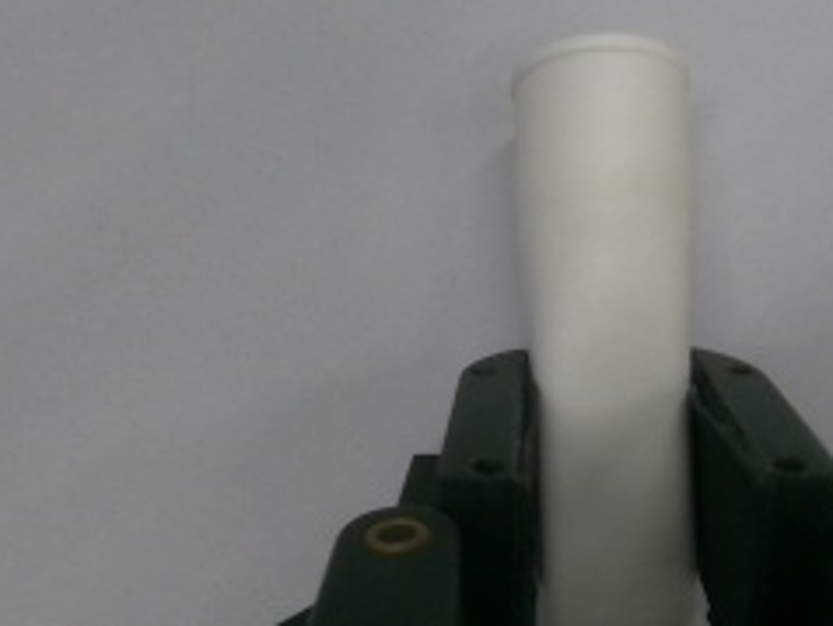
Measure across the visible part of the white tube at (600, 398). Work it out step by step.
Physical size ≈ 1.5 cm
Endpoints: (542, 400), (685, 397)
Size in the image = √((685 − 542)² + (400 − 397)²) = 143 px
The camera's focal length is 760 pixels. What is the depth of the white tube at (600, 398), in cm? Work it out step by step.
Depth = focal length × physical size / size in the image = 760 × 1.5 / 143 = 8.0 cm
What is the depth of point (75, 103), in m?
0.12
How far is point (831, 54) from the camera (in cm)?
12.0
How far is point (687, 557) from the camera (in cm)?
7.9
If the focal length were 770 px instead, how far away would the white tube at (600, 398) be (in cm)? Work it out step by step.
Depth = focal length × physical size / size in the image = 770 × 1.5 / 143 = 8.1 cm
